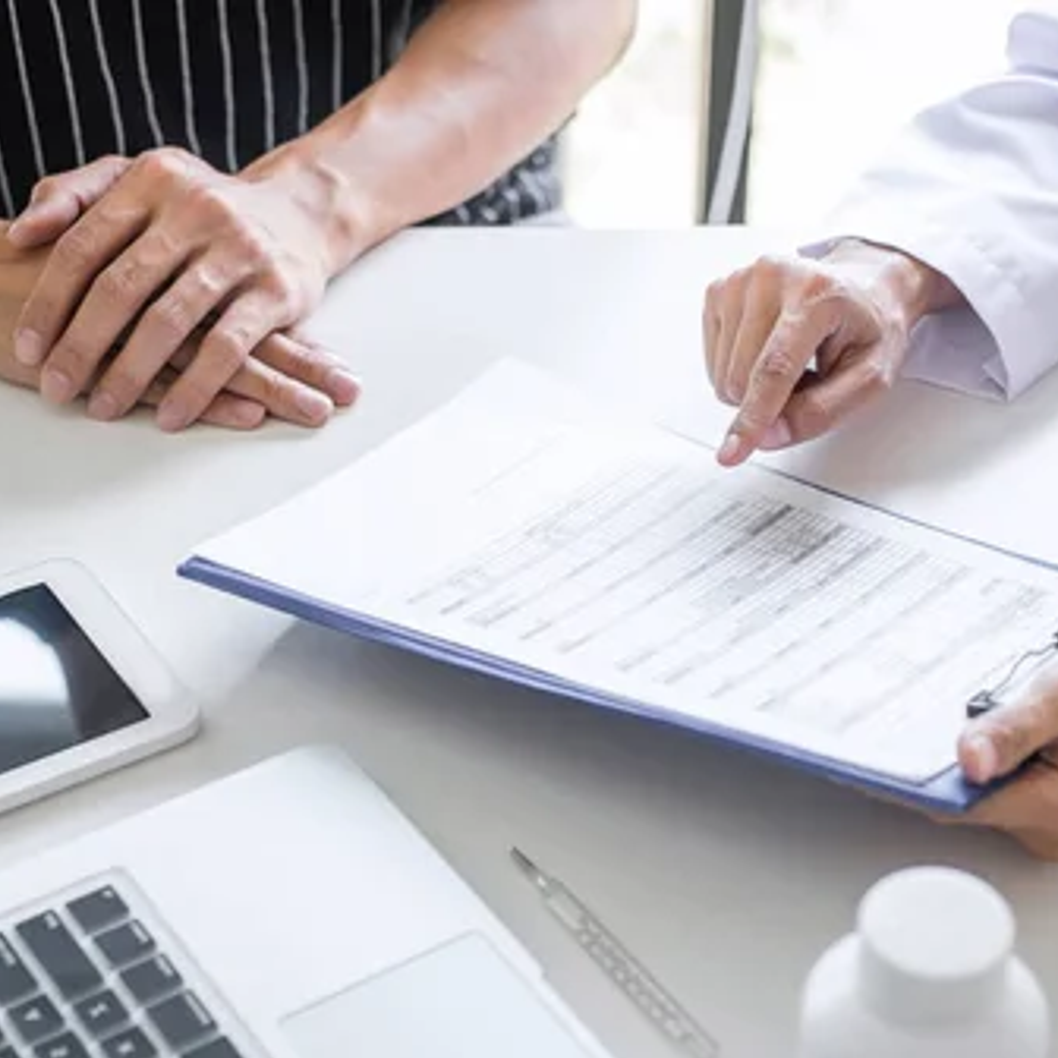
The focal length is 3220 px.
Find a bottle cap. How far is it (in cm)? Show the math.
Pixel: (933, 946)
Endpoints: (880, 1012), (984, 883)
Apparent span = sqrt((984 - 880)^2 + (1012 - 883)^2) = 166 px
Actual span: about 4.4 cm
Distance from the camera = focal length * actual span / apparent span = 3220 * 4.4 / 166 = 85.3 cm
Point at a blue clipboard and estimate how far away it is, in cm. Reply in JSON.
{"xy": [672, 719], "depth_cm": 105.8}
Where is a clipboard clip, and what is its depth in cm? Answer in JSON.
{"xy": [1018, 662], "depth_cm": 108.2}
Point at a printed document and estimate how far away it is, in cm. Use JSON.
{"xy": [675, 580], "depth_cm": 113.5}
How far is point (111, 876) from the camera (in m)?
1.021
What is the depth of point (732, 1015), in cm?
100.3
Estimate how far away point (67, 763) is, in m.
1.085
